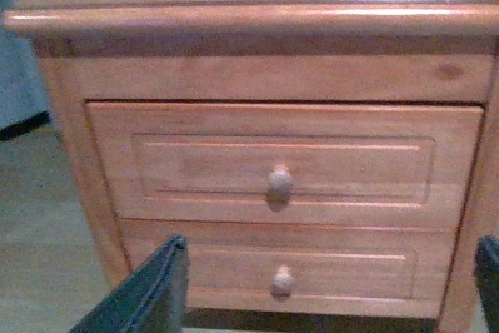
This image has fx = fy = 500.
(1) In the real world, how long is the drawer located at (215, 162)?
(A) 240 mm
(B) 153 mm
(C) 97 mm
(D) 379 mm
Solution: (D) 379 mm
